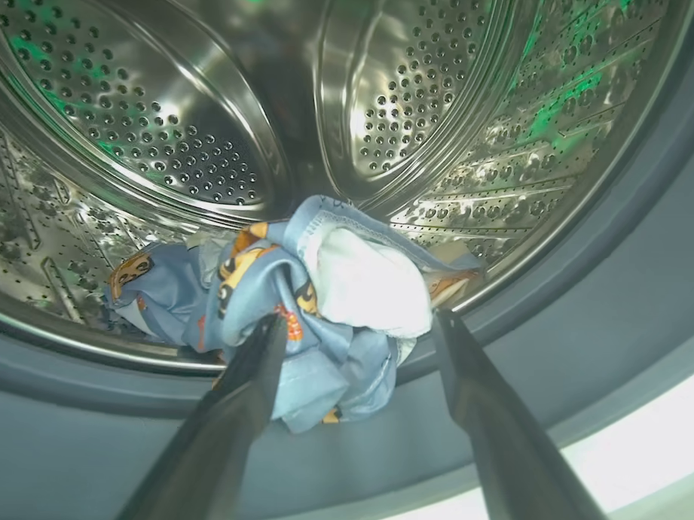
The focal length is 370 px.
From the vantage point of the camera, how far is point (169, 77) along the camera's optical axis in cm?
29.7

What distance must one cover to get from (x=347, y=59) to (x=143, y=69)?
15.9 centimetres

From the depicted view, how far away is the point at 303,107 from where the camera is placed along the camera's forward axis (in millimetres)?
319

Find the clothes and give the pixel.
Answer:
(333, 279)

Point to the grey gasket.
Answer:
[680,241]

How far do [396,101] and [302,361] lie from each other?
24.7cm

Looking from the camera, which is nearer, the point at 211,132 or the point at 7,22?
the point at 7,22

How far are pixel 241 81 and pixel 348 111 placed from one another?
3.60 inches

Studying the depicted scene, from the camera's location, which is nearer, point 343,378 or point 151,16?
point 343,378

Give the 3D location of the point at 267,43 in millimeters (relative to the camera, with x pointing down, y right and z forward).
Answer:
(-172, -63, 291)

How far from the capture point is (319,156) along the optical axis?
1.111 ft

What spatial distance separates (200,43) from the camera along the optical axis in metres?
0.288

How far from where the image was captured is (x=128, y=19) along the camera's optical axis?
26.7 cm

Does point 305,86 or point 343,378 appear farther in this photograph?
point 305,86

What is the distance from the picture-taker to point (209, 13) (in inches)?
10.74

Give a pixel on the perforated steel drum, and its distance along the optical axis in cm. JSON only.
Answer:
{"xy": [189, 106], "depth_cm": 30.9}

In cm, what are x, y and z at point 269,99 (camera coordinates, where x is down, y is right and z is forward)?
(-13.7, -6.6, 31.5)

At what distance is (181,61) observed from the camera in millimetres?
293

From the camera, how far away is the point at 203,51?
0.291m

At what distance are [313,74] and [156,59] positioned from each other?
0.121 meters
